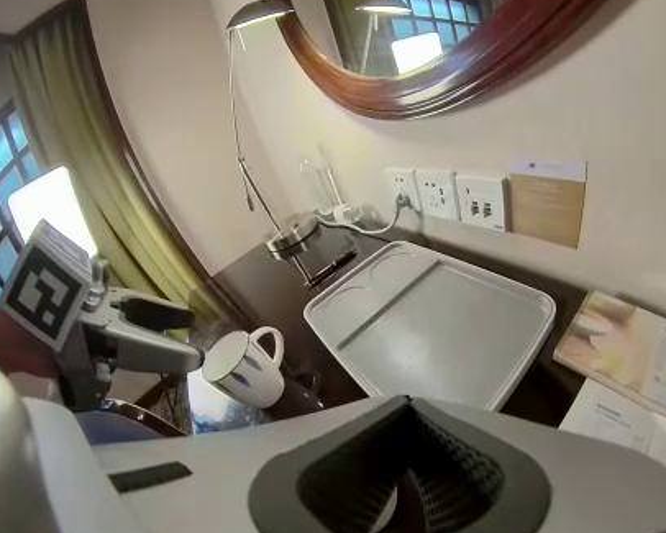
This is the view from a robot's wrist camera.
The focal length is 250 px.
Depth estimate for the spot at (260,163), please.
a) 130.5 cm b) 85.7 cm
a)
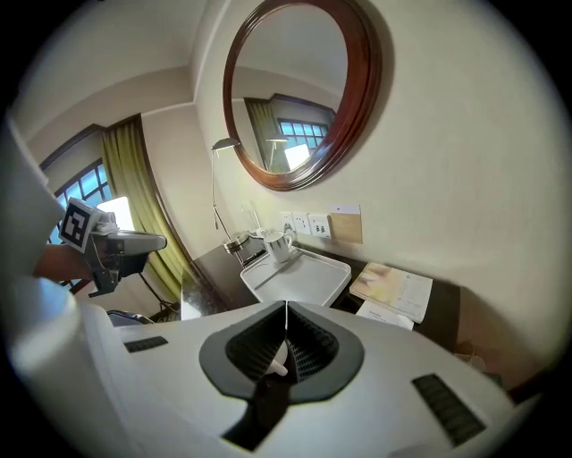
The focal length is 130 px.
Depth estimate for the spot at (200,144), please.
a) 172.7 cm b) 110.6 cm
b)
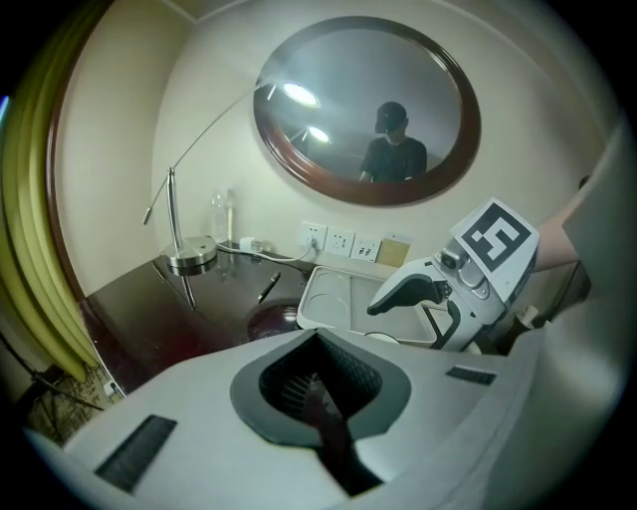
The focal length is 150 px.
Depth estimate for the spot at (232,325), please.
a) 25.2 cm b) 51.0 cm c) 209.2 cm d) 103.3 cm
a)
